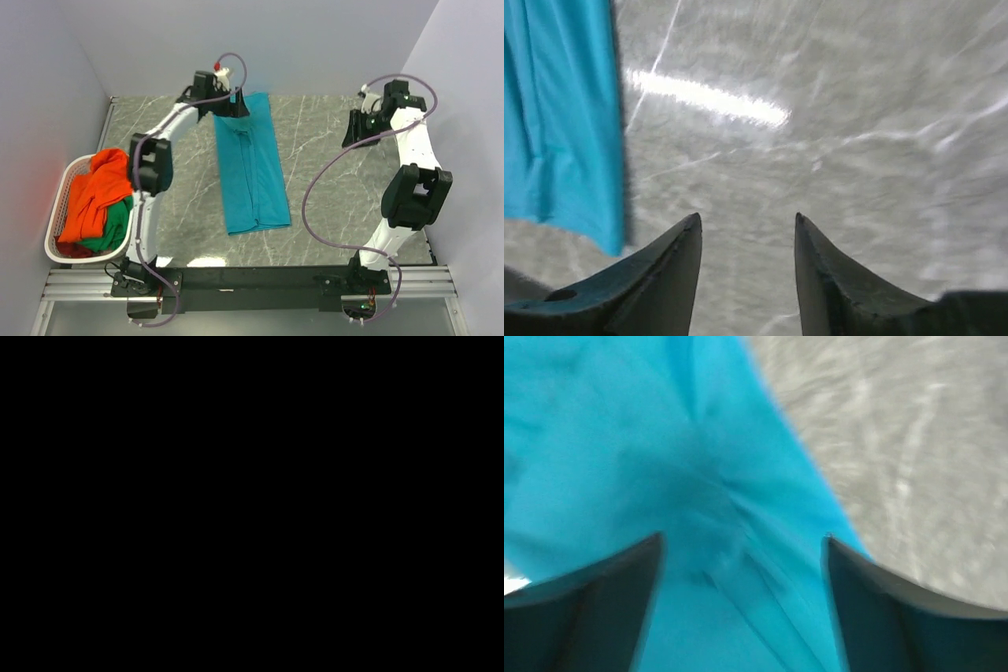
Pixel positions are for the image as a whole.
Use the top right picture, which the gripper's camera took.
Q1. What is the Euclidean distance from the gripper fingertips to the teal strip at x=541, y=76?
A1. 31 centimetres

